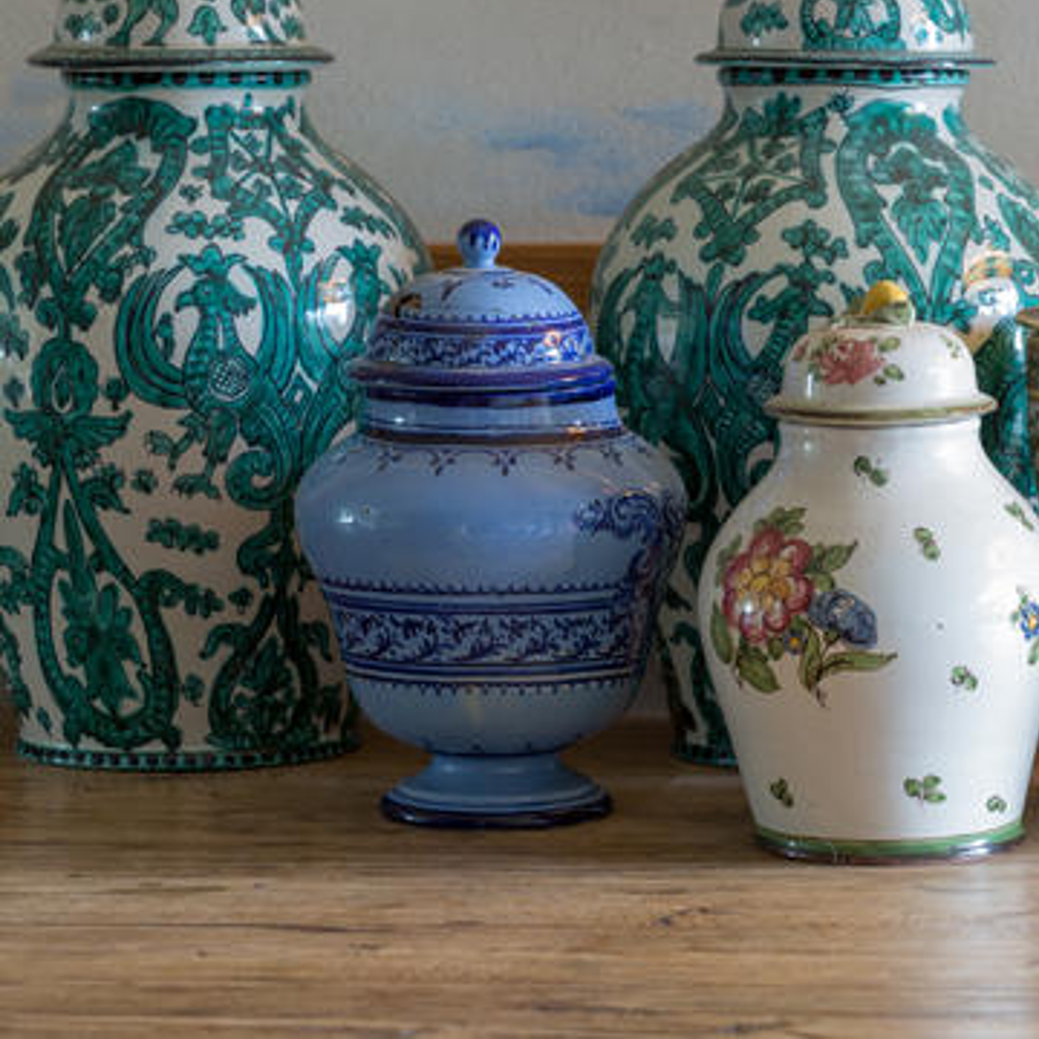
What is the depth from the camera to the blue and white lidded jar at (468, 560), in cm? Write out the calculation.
Edge pixels: (545, 278), (400, 819)
Physical span parallel to the image plane ≈ 22.2 cm
Span in pixels = √((545 - 400)² + (819 - 278)²) = 560 px
Focal length ≈ 5000 px
Distance = focal length · physical span / span in pixels = 5000 · 22.2 / 560 = 198.2 cm
